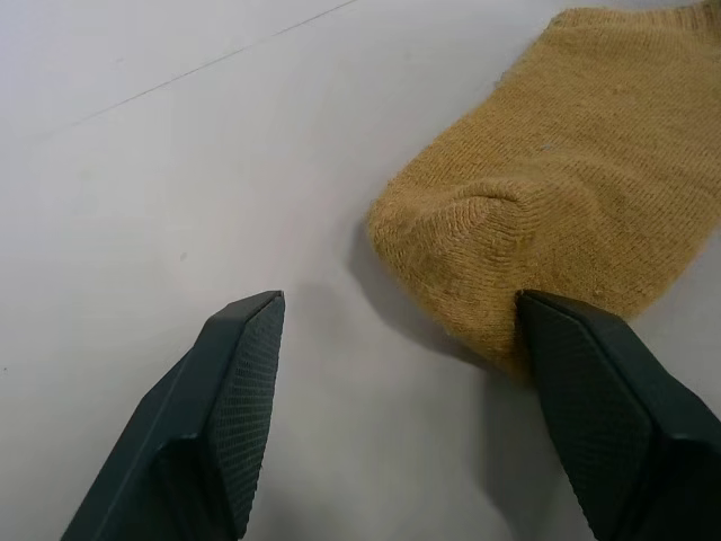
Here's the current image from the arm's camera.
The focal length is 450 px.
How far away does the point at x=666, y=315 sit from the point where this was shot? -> roughly 9.7 centimeters
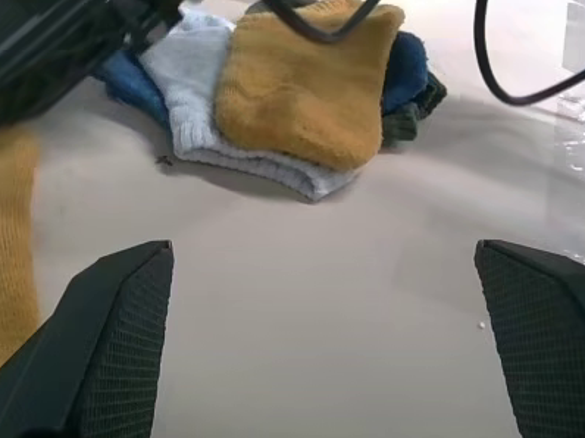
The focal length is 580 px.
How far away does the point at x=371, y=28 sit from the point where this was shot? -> roughly 26.2 centimeters
